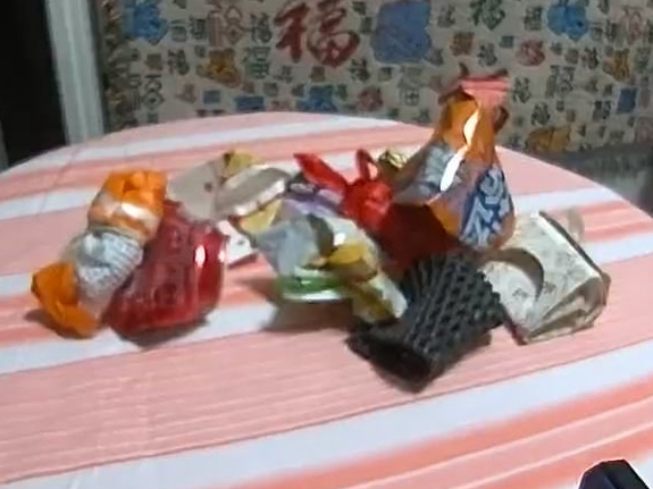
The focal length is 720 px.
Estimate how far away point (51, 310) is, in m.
0.41
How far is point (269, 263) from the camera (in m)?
0.46
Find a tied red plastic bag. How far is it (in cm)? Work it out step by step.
Pixel: (174, 285)
Endpoints: (146, 333), (208, 224)
Size in the image = √((208 - 146)² + (333 - 224)²) = 125 px
Real size ≈ 7.4 cm
Depth = focal length · real size / size in the image = 720 · 7.4 / 125 = 42.6 cm
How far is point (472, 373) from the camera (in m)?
0.40
